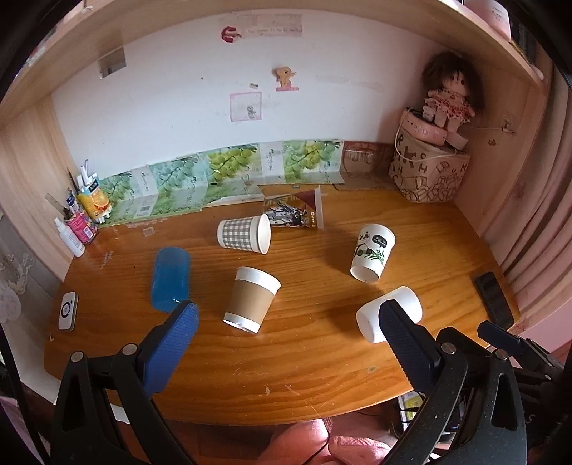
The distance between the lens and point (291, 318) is 327 millimetres.
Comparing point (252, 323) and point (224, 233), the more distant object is point (224, 233).
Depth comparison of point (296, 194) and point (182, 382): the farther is point (296, 194).
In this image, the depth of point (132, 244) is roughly 429 millimetres.
